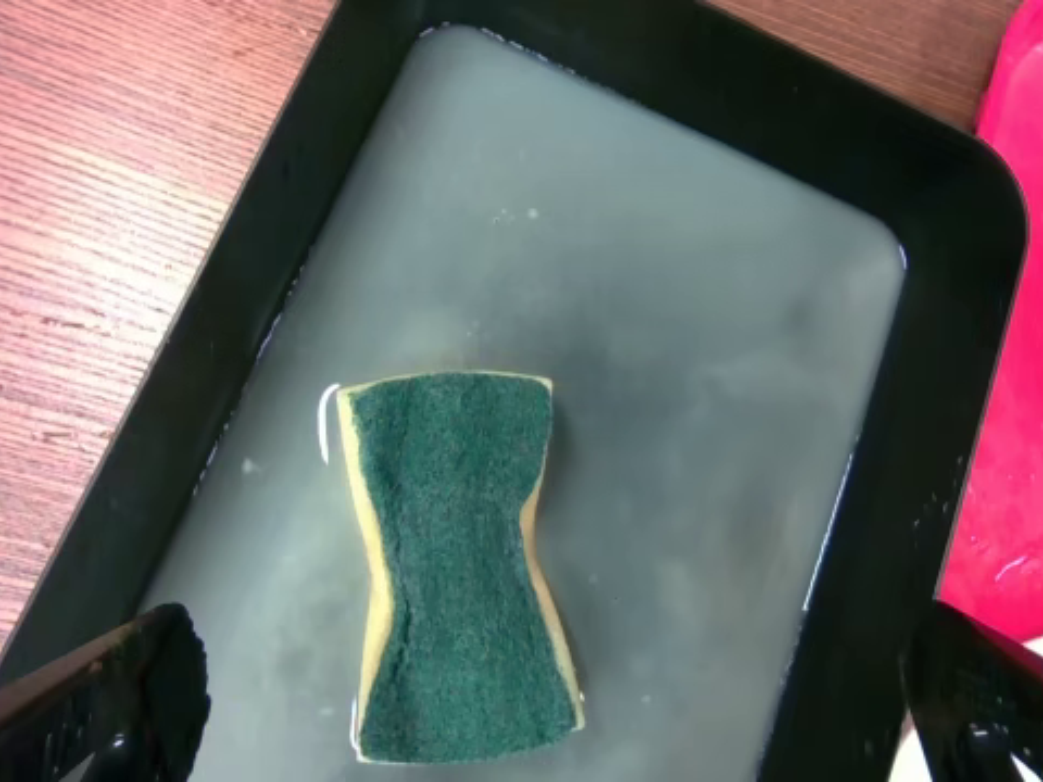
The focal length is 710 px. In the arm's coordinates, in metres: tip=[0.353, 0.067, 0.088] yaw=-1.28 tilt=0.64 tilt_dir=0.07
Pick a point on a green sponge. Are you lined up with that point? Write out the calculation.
Green sponge: pixel (470, 687)
Spot straight below the gripper: (501, 584)
Gap right in the image: about -0.007 m
Gap up in the image: about -0.023 m
Image right, in the arm's axes = (cos(yaw), sin(yaw)) = (cos(-1.28), sin(-1.28)) = (0.287, -0.958)
Image up, in the arm's axes = (-sin(yaw), cos(yaw)) = (0.958, 0.287)
Move = gap right * image right + gap up * image up = -0.007 * (0.287, -0.958) + (-0.023) * (0.958, 0.287) = (-0.024, 0.000) m
Goal = tip + move = (0.353, 0.067) + (-0.024, 0.000) = (0.329, 0.067) m
Length of the move = sqrt((-0.024)^2 + 0.000^2) = 0.024 m
Lined up (within 0.02 m)? 0.024 >= 0.02, so no
